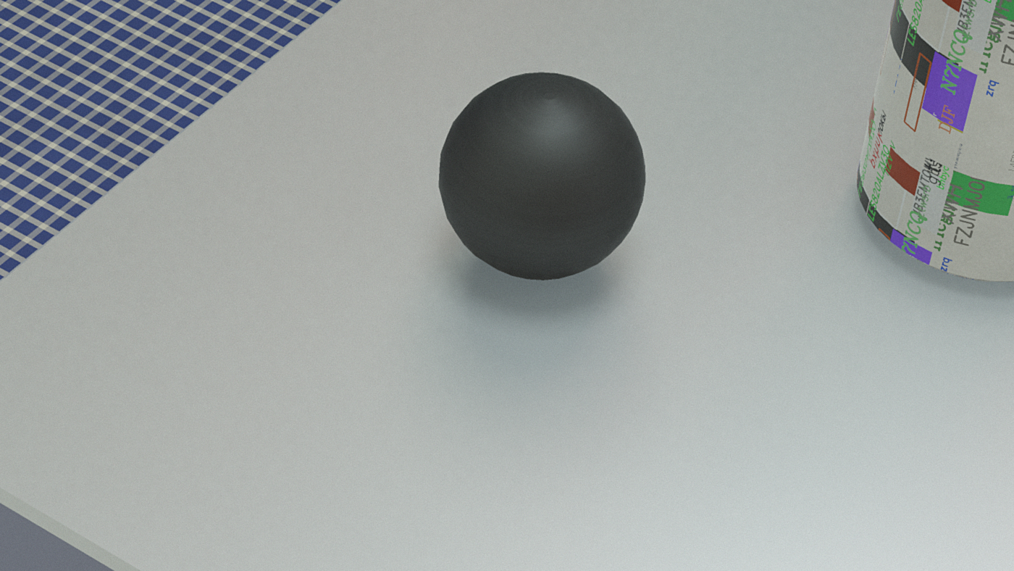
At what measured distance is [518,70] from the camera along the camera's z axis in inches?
23.93

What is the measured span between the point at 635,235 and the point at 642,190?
31mm

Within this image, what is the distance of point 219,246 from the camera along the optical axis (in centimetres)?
55.4

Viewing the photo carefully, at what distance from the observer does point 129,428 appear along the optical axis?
0.512 m

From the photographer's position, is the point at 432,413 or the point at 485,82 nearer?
the point at 432,413

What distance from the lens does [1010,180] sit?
531 millimetres

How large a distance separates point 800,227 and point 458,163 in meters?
0.093

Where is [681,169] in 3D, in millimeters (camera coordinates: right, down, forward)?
(43, -29, 584)

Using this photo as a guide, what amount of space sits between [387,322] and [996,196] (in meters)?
0.141

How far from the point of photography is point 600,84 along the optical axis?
60.6 centimetres

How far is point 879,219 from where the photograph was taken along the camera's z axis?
561 millimetres

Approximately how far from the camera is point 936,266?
0.555 m

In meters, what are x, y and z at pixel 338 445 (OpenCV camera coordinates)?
(-0.037, 0.035, 0.512)

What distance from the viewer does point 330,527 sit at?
0.495 meters

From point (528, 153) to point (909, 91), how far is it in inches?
3.50

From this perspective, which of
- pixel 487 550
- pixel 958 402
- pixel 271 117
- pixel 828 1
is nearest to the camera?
pixel 487 550

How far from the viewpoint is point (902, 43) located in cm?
53.2

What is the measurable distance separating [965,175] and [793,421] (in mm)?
69

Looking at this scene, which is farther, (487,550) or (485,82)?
(485,82)

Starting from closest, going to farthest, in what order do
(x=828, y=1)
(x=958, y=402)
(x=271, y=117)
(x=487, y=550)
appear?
(x=487, y=550), (x=958, y=402), (x=271, y=117), (x=828, y=1)

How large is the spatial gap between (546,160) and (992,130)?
0.099 m

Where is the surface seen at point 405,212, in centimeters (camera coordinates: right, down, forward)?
(-2.4, -1.8, 56.7)
